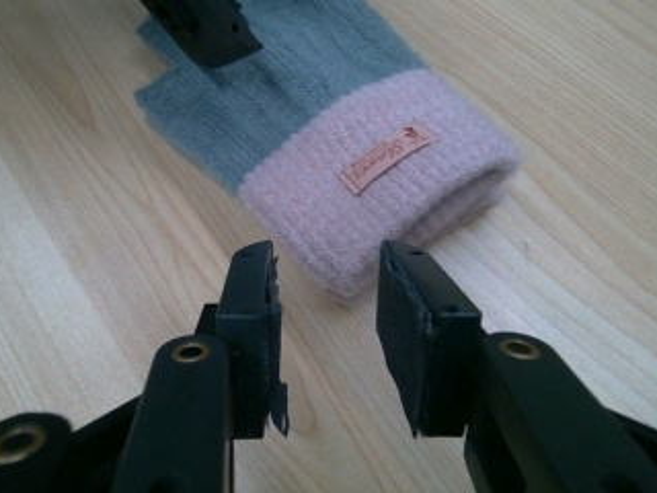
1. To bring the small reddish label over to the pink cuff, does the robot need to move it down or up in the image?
down
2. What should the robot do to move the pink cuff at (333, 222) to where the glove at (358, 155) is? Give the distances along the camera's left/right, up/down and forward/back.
0.008 metres right, 0.021 metres up and 0.008 metres forward
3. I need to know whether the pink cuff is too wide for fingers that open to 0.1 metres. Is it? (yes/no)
no
